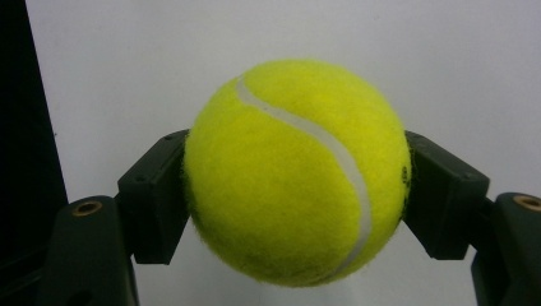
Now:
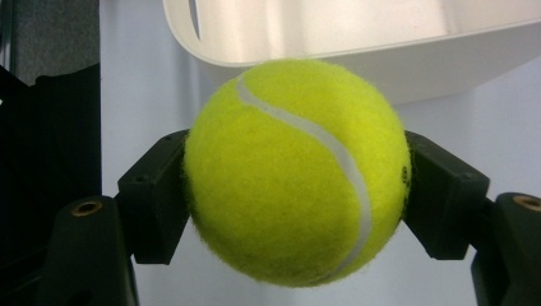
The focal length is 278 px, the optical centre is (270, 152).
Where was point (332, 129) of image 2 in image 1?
moved
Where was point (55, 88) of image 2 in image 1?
out of view
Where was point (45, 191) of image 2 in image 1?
out of view
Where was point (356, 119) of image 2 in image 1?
moved
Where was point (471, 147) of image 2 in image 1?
out of view
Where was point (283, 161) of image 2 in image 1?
moved
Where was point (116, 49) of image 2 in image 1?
out of view
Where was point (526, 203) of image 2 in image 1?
on the gripper
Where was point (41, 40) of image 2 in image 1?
out of view
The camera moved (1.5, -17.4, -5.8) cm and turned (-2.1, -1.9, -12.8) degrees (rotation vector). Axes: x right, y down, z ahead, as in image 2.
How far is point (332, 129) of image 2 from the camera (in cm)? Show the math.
Same point in image 1: it moved, so can't triangulate
Estimated depth ~ 7.0 cm
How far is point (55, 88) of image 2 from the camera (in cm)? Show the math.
Same point in image 1: out of view, so can't triangulate
Estimated depth ~ 39.8 cm
